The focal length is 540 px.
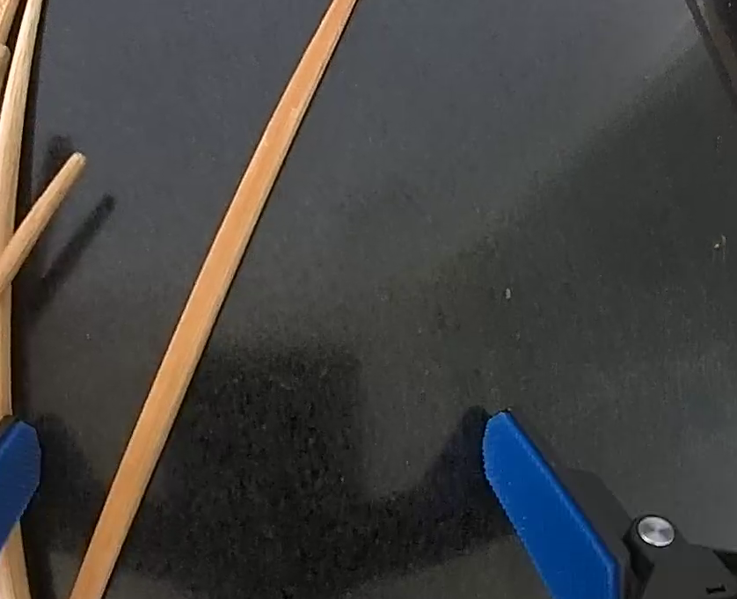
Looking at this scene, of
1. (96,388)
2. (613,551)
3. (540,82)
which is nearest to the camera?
(613,551)

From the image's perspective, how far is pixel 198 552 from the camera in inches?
4.57

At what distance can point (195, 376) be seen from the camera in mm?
124

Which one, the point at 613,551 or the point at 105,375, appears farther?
the point at 105,375

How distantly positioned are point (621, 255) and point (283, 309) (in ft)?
0.337

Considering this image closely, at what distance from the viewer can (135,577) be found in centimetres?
11.2

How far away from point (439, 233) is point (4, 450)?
119mm

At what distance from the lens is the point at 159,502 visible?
117mm

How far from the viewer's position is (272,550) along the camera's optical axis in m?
0.120

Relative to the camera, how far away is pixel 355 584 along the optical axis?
0.401 feet

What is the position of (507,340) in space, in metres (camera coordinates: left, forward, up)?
(-0.037, 0.142, -0.011)

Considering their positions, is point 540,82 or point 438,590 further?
point 540,82

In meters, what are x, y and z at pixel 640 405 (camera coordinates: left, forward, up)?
(-0.082, 0.145, -0.032)

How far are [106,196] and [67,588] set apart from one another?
0.342ft

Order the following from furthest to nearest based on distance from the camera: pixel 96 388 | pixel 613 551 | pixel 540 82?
1. pixel 540 82
2. pixel 96 388
3. pixel 613 551

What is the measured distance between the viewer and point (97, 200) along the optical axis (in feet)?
0.418

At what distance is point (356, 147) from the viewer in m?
0.146

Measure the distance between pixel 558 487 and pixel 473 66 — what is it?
127 millimetres

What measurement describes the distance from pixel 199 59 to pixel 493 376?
122mm

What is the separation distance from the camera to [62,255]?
0.401ft

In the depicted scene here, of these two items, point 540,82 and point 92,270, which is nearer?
point 92,270

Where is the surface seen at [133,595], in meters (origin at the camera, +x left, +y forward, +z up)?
(0.054, 0.111, -0.075)
